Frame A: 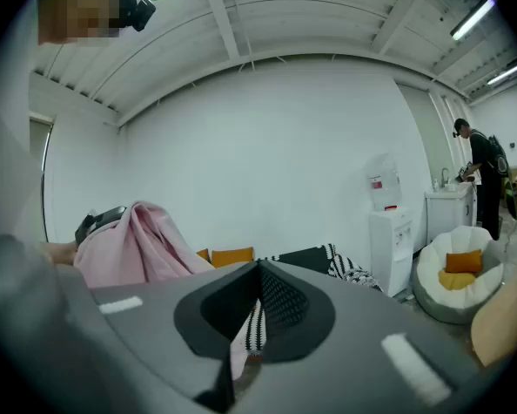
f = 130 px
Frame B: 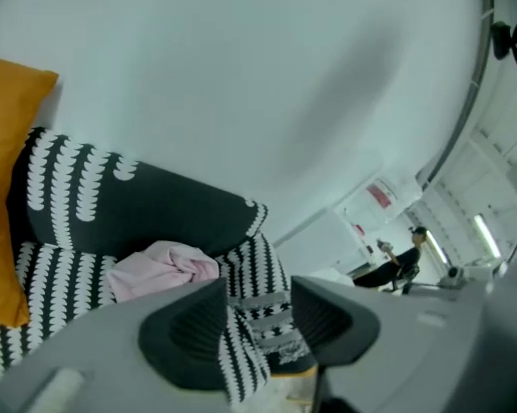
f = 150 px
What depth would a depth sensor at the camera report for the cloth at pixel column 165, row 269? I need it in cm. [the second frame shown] roughly 38.3 centimetres
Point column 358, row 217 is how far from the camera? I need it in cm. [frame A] roughly 119.2 centimetres
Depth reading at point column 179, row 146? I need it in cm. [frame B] roughly 35.0 centimetres
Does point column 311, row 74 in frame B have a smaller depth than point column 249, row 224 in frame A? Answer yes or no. yes
